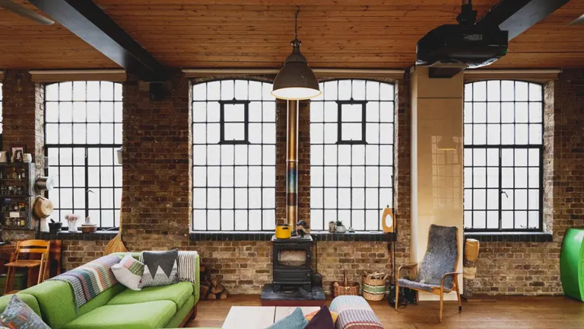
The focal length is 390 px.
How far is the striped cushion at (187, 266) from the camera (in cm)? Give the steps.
Endpoints: (188, 250), (187, 281)
True size: about 37.7 cm
Size in pixels = sqrt((188 - 187)^2 + (281 - 250)^2) = 31 px
Depth = focal length * true size / size in pixels = 390 * 37.7 / 31 = 474.3 cm
